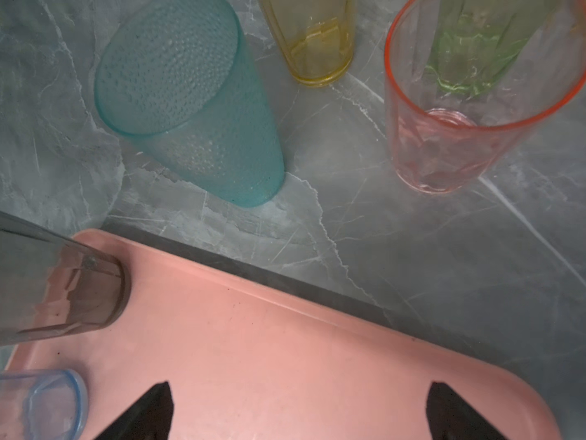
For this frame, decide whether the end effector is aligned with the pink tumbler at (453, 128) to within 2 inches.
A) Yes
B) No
B)

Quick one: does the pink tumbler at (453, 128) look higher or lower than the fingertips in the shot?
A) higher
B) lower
A)

